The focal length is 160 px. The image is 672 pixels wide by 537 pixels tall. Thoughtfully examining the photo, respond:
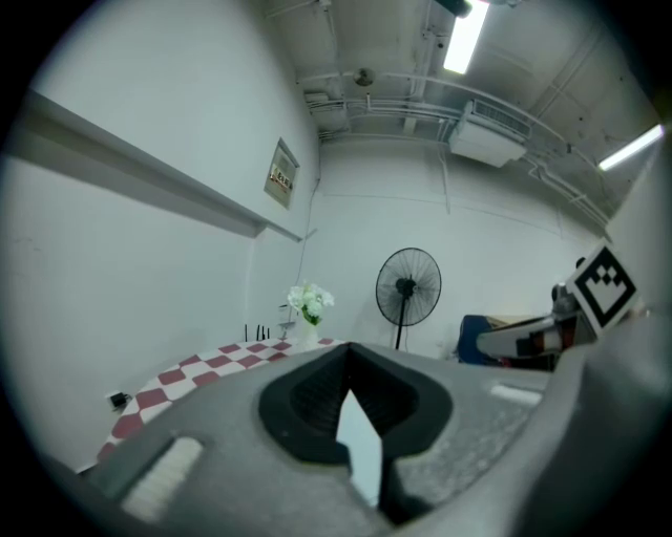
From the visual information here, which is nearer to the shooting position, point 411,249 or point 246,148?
point 246,148

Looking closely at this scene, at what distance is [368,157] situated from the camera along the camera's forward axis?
6.039 feet

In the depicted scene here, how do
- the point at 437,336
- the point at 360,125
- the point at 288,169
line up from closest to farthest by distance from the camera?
the point at 288,169
the point at 437,336
the point at 360,125

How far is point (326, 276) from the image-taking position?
182.8 cm

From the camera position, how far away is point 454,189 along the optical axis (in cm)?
167.0

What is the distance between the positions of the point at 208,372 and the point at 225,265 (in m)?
0.80

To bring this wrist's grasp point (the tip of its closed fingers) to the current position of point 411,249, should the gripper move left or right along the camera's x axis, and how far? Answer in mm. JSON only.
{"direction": "right", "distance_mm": 636}

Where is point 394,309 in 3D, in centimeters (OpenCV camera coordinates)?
(54.8, 45.3, 161.2)

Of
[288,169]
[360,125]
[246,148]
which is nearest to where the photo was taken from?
[246,148]

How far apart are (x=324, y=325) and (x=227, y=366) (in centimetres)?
143.4

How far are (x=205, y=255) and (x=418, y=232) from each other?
6.467 feet

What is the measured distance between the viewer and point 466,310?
5.146 ft

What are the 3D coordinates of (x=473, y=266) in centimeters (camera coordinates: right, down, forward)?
(155.6, -0.5, 159.1)

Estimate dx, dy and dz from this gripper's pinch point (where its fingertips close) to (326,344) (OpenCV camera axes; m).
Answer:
(-0.088, 0.323, 0.617)

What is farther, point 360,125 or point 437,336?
point 360,125

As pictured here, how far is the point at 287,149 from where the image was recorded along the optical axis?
1.22m

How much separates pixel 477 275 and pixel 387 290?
1.15 m

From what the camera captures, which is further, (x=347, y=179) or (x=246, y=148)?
(x=347, y=179)

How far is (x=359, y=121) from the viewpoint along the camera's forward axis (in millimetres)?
1700

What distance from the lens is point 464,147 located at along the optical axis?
4.488 ft

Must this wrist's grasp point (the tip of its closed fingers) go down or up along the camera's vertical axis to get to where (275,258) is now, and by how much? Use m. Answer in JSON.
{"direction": "up", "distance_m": 0.136}

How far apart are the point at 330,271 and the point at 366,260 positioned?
437 mm

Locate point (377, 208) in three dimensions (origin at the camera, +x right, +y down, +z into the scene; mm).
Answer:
(414, -704, 1799)

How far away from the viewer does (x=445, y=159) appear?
5.548ft

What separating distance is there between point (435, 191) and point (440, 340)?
1.80 metres

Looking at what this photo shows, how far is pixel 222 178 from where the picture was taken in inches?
26.56

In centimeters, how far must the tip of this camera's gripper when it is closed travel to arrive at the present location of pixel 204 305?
112.2
